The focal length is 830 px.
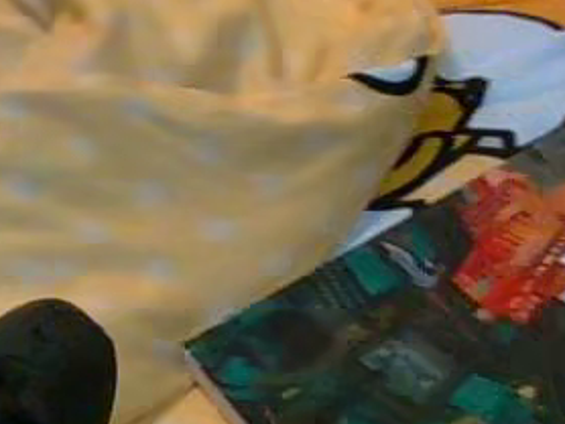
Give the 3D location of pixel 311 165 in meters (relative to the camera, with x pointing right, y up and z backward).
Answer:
(0.011, 0.018, -0.322)

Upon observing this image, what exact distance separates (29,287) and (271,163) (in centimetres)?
10.0

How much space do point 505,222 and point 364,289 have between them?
0.204 feet

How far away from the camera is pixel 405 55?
35.4 cm

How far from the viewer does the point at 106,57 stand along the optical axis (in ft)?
1.060

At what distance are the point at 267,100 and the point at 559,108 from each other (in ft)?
0.452

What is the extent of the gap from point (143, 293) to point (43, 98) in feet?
0.268

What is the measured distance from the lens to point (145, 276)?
287mm

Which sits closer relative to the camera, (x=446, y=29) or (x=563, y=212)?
(x=563, y=212)

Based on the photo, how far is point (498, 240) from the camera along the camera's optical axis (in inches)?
11.99

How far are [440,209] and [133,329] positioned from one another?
0.128m

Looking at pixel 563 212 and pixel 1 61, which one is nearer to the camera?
pixel 563 212

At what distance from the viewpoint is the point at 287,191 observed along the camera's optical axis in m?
0.316

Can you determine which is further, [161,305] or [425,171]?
[425,171]

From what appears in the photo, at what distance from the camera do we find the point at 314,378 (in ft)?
0.865

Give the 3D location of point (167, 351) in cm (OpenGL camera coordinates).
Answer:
(-3.9, -4.8, -27.8)

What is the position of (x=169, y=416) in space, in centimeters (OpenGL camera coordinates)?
(-3.7, -6.7, -26.6)

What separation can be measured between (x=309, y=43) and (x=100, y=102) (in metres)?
0.105

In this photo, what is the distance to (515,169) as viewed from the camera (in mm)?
336

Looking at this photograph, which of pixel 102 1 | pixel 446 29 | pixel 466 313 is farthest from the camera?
pixel 446 29

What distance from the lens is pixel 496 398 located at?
24.4 cm

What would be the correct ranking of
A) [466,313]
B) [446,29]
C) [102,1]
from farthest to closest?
[446,29] → [102,1] → [466,313]

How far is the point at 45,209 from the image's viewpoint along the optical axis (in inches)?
11.40
